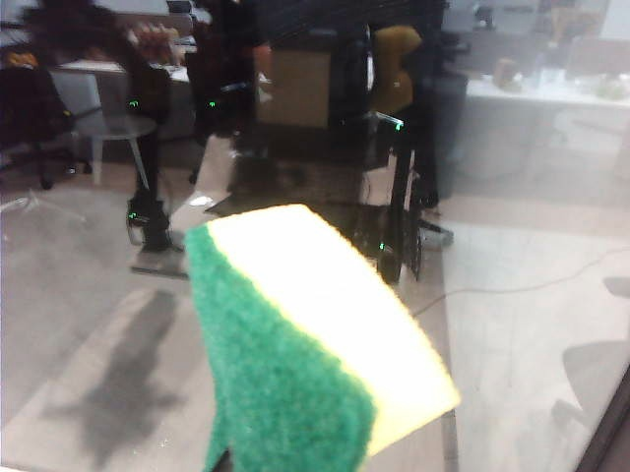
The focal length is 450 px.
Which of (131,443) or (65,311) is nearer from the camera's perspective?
(131,443)

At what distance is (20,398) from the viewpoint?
779 mm

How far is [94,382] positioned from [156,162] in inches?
21.01

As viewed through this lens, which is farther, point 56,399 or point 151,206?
point 151,206

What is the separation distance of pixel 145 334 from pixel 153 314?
6.7cm

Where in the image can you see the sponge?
[306, 344]

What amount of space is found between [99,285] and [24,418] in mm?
388

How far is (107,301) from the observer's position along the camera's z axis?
1032 mm

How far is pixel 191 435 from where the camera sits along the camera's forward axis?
735 millimetres

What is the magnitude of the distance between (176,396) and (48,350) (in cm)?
29.7

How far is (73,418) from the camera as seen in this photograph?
29.57 inches

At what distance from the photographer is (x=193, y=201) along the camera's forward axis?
1408mm

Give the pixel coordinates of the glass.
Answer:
[523, 294]

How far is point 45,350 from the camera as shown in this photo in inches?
34.95

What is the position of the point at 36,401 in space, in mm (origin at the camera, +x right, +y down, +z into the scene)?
(-491, 290, 776)

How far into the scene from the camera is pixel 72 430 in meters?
0.729

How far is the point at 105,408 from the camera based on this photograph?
2.540 feet

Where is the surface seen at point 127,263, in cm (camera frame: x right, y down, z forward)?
(-50.2, 7.4, 116.7)
